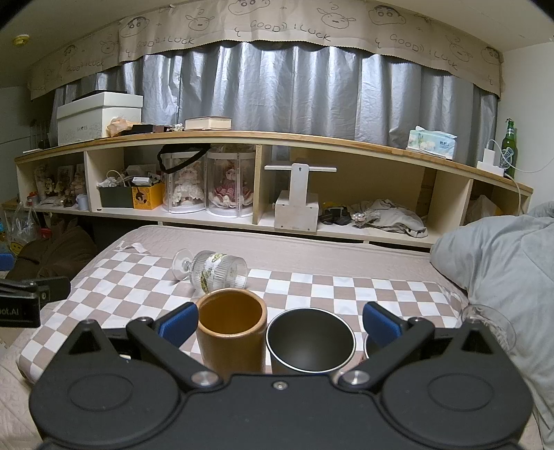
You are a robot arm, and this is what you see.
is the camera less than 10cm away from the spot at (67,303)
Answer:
Nope.
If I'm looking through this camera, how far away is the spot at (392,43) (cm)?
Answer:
74.7cm.
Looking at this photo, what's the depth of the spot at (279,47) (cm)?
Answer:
83.4cm.
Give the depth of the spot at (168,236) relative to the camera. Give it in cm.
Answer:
73.4cm.
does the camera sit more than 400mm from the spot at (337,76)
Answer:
Yep.
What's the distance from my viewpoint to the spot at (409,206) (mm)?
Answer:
985mm.
